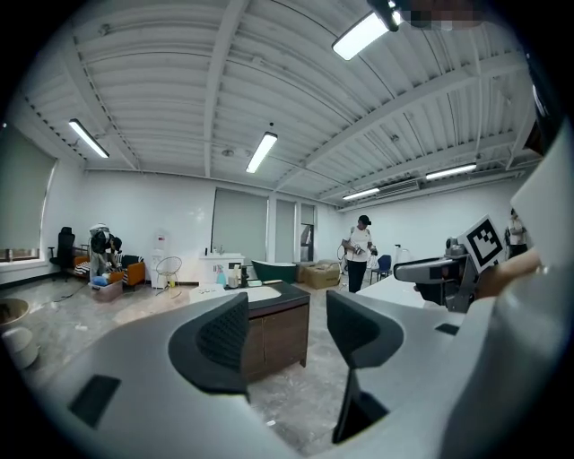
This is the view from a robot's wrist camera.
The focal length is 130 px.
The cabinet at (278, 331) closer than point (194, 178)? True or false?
true
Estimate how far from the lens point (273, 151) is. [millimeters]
Depth: 2364mm.
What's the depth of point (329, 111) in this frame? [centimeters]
It's about 142.9cm away.
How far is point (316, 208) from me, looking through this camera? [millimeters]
That's 4790mm.
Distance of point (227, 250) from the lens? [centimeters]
Estimated at 333.2cm.
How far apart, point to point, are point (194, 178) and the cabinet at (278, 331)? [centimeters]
Best guess: 369.6cm.
